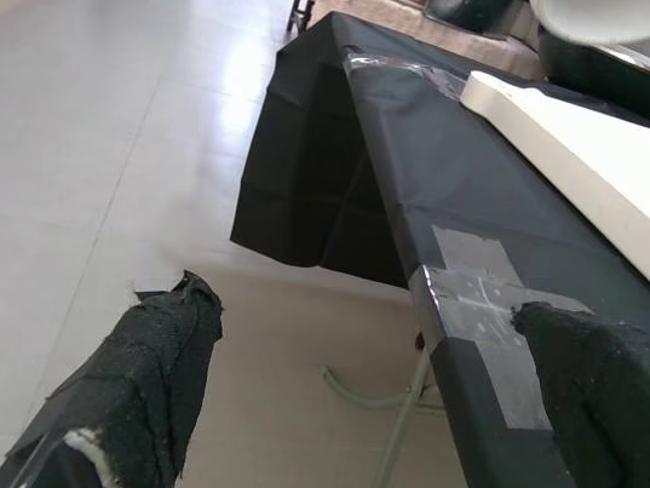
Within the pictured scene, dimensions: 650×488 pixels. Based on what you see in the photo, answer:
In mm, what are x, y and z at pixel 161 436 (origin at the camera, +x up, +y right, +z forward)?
(-28, -24, 73)

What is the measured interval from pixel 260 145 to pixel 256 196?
121 millimetres

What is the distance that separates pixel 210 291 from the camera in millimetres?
96

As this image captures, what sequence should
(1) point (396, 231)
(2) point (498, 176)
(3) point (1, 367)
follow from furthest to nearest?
(3) point (1, 367)
(2) point (498, 176)
(1) point (396, 231)

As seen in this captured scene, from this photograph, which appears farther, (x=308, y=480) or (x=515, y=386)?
(x=308, y=480)

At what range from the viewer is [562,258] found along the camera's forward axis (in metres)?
0.337

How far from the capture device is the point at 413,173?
0.364 m

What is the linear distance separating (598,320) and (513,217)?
0.998 ft

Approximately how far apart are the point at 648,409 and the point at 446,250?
8.99 inches

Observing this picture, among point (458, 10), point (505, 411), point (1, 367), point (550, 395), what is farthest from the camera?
point (458, 10)

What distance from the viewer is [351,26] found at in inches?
27.51

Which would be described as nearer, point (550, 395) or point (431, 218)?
point (550, 395)

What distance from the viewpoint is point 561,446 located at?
86 millimetres

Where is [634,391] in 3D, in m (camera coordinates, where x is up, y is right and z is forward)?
(-0.021, 0.043, 0.067)

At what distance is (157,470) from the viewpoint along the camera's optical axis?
73 mm

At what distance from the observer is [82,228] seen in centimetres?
118.0

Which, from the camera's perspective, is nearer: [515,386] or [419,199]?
[515,386]

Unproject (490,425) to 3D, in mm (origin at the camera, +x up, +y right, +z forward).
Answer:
(-73, 66, 192)

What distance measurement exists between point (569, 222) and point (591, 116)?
28.2cm

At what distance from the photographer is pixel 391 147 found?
15.38 inches

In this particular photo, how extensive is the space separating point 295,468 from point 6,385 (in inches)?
20.44

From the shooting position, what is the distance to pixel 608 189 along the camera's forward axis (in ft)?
1.325

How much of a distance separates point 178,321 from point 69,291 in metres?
1.075
